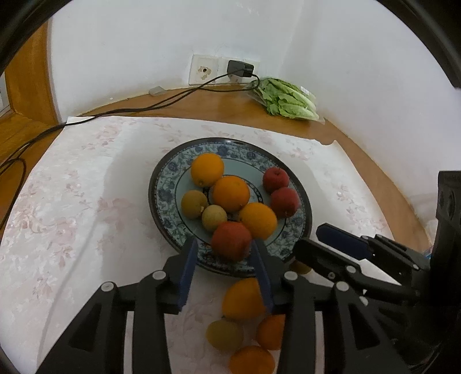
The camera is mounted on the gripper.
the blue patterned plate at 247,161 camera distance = 23.0cm.
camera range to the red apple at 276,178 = 18.6cm.
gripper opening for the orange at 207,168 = 3.3cm.
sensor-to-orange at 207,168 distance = 17.0cm.
